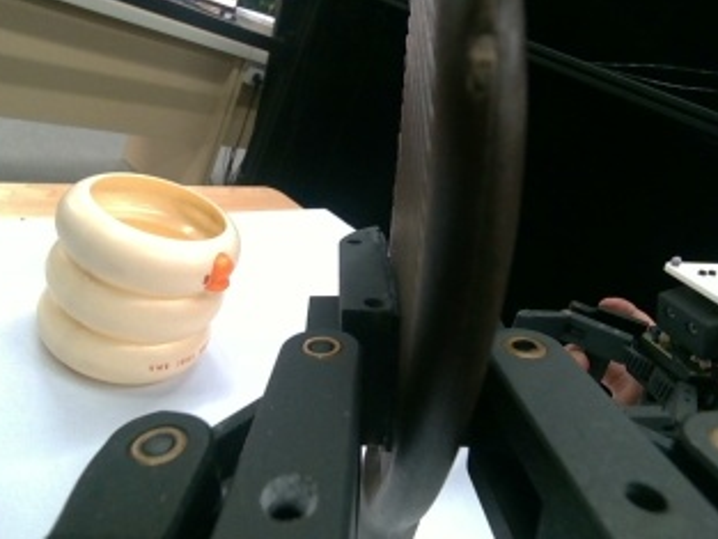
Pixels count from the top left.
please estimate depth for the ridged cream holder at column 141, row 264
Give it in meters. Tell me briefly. Looks like 0.253 meters.
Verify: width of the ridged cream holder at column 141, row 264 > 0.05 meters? yep
